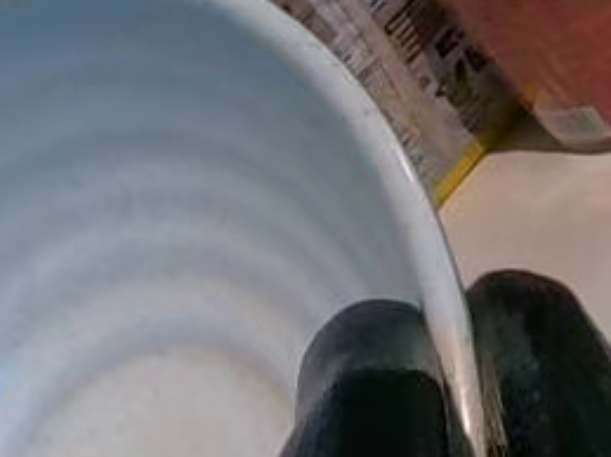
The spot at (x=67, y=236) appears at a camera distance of 164 millimeters.
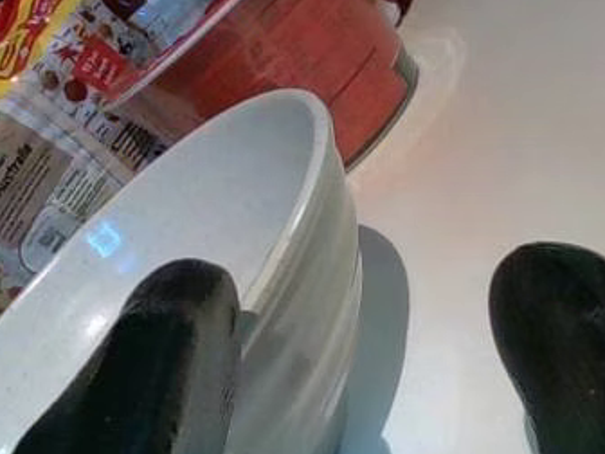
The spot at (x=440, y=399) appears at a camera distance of 175 millimeters.
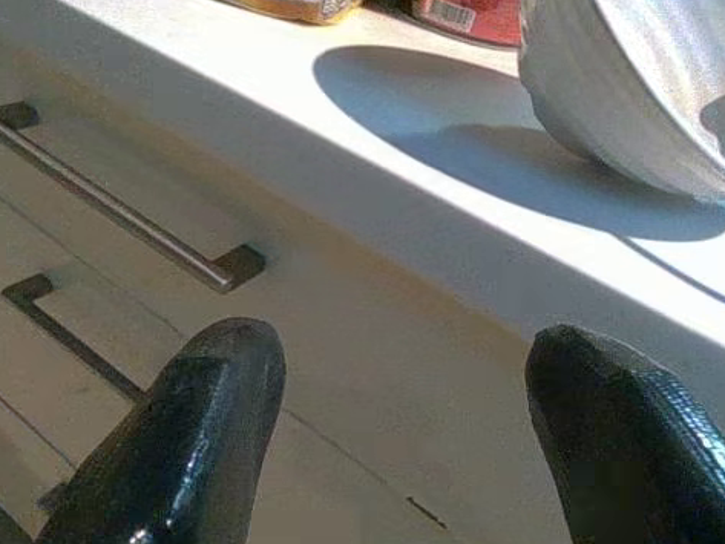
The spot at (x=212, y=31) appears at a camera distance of 307 millimeters.
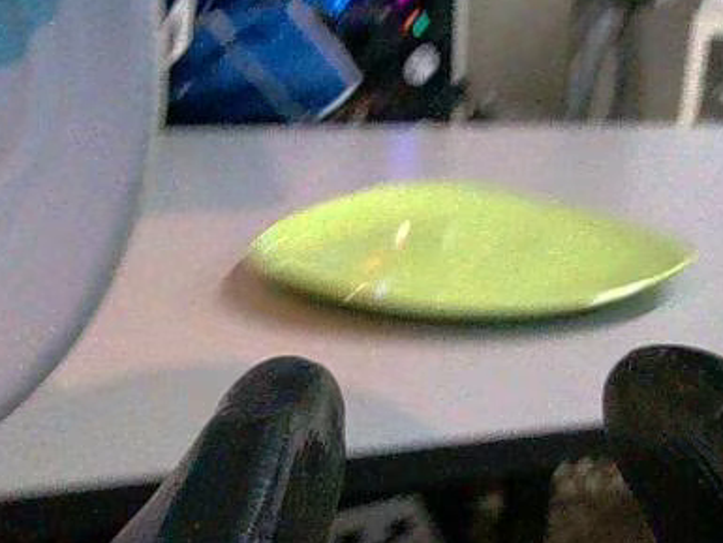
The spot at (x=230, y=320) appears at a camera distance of 355 millimeters.
